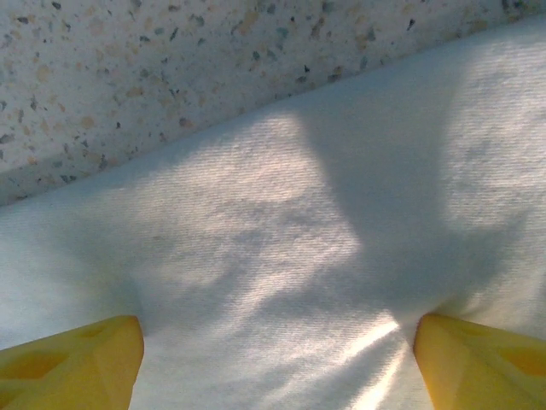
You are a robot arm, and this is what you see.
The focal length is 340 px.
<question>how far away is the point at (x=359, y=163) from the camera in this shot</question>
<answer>0.083 metres.</answer>
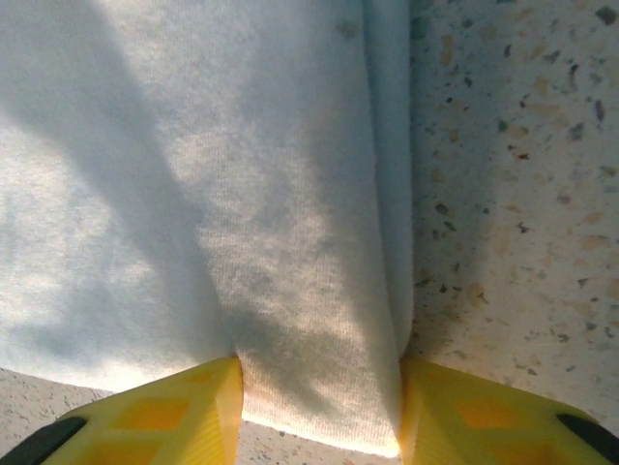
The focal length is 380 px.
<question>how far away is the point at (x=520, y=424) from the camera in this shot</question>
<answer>0.062 metres.</answer>
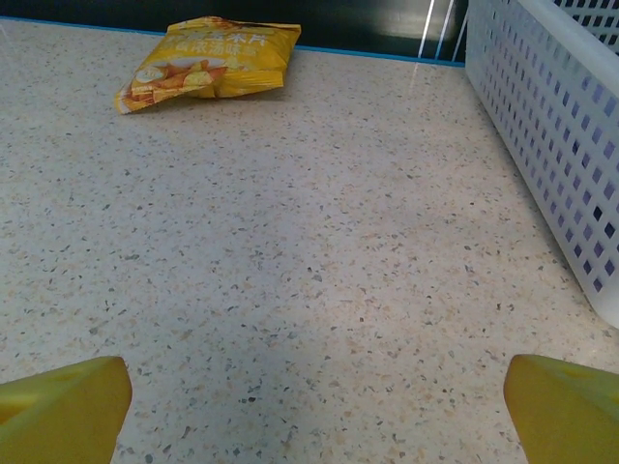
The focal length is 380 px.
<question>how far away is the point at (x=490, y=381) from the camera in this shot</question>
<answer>0.167 metres.</answer>
